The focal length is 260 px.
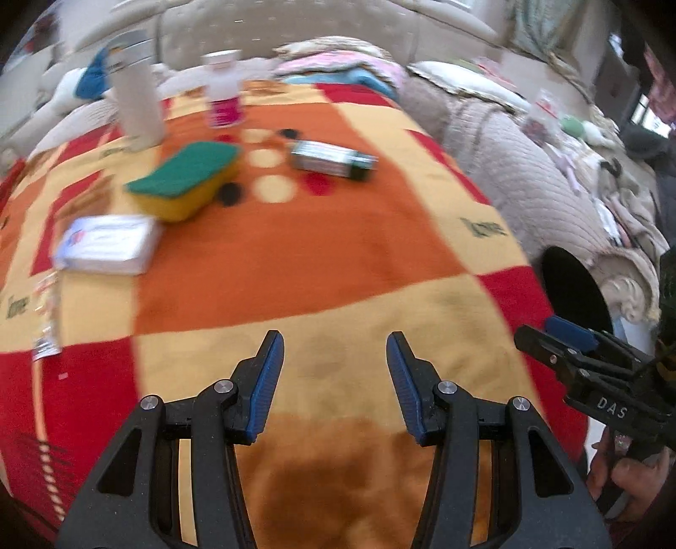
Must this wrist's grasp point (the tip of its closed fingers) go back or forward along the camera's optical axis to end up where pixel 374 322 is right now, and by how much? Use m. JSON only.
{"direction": "forward", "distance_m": 0.029}

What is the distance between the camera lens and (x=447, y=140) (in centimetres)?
95.8

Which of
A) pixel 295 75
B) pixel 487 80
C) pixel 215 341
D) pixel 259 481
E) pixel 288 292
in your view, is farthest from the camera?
pixel 487 80

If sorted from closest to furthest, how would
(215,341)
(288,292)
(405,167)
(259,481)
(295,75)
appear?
(259,481) < (215,341) < (288,292) < (405,167) < (295,75)

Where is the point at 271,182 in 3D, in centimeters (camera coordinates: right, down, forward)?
(-5.8, -8.5, 22.1)

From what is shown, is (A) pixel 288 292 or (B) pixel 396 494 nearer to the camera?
(B) pixel 396 494

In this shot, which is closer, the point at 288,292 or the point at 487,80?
the point at 288,292

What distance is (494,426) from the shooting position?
62 millimetres

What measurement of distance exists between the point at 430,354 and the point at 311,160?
18.8cm

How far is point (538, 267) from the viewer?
0.243 m

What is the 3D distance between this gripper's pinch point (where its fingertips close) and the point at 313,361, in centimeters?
2.2

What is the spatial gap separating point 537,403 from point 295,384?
17.5 centimetres

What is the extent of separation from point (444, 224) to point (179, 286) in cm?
22.1

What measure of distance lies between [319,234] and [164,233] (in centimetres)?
12.8

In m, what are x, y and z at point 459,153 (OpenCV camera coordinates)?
(0.531, -0.523, 0.932)

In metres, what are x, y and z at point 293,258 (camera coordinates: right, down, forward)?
(-0.029, -0.012, 0.180)

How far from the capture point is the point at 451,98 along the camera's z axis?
955 mm

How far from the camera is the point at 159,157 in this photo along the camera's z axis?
0.233 meters

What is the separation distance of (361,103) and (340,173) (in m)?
0.240

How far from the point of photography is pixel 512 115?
95.0 centimetres

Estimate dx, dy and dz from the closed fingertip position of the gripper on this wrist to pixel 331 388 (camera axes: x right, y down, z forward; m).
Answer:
(-0.001, 0.028, 0.005)

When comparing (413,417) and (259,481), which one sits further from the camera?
(259,481)

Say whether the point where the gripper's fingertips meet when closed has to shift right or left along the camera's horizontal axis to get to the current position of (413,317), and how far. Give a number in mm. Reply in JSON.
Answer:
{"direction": "right", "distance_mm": 52}

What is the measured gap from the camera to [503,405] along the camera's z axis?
2.75 inches

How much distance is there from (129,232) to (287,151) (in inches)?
6.89

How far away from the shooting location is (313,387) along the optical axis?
0.134 metres

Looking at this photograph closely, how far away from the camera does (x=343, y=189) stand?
22.3cm
